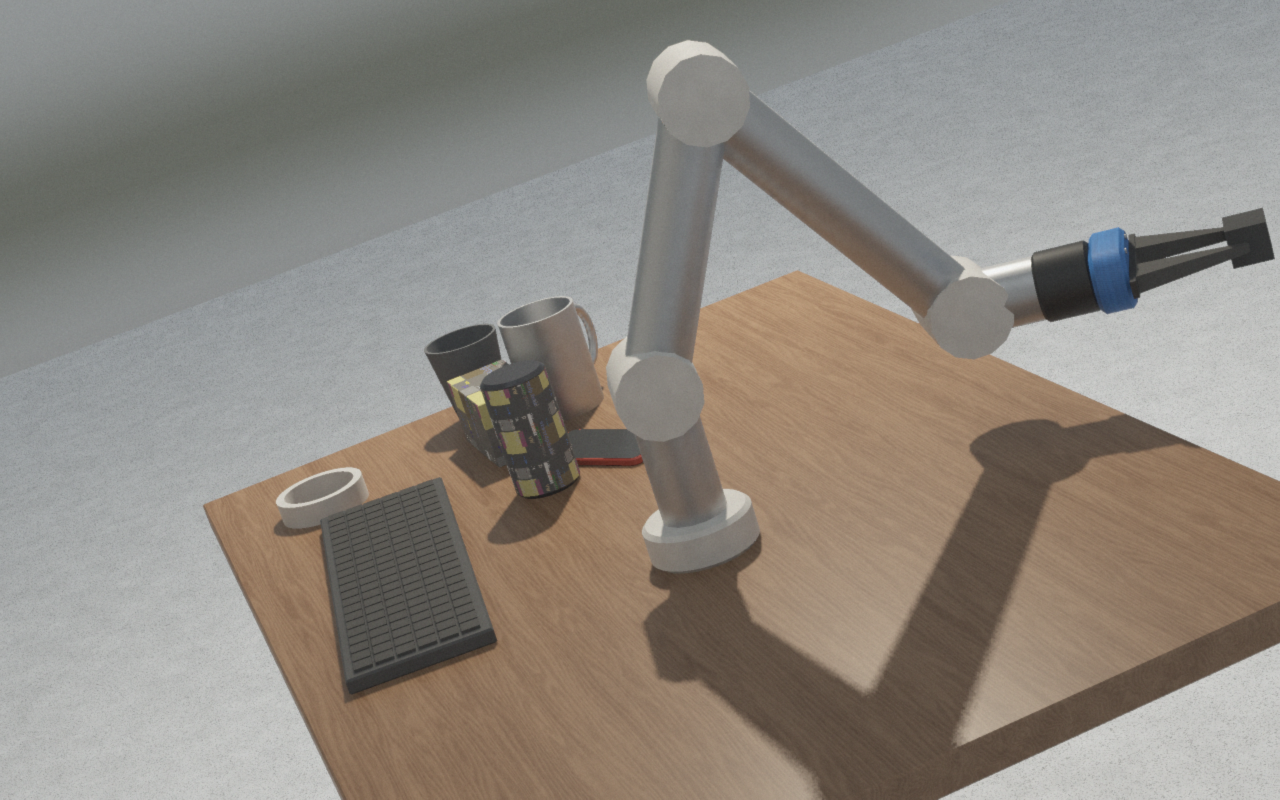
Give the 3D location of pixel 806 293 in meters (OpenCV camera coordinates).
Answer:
(0.188, -0.121, 2.549)

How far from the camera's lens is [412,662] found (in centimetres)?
187.5

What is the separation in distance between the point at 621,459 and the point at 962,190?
332.4 centimetres

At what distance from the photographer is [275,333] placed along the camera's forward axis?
20.035 feet

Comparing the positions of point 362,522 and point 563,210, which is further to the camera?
point 563,210

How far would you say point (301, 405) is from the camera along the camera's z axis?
5.36 meters

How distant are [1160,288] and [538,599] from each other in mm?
2628

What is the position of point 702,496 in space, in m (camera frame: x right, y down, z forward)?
(0.053, 0.081, 1.895)

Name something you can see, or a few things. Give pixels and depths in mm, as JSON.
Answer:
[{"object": "can", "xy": [530, 429], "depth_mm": 2155}, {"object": "mug", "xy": [558, 349], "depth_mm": 2361}]

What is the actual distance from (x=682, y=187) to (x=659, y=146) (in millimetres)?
39

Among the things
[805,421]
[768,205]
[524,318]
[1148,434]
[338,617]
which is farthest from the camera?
[768,205]

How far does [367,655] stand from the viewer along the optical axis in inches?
74.72

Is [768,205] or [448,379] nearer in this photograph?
[448,379]

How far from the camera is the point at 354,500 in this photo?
2.32m

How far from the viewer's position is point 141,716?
3840 millimetres

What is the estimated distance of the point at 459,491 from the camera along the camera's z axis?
227.3 cm

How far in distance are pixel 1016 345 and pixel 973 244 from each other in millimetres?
727

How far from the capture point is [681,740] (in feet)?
5.31
